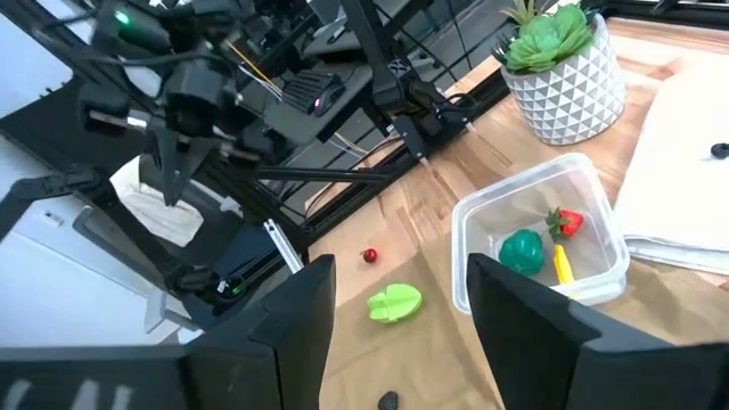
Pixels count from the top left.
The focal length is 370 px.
How far in front of the tool tip does the small red toy strawberry at (565, 220) sit along the gripper's pointing direction, ignoring sideways offset?
Answer:
About 28.5 cm along the axis.
What's the horizontal offset of the small red toy strawberry at (565, 220) from the tool tip in this view?
Answer:
20.6 cm right or so.
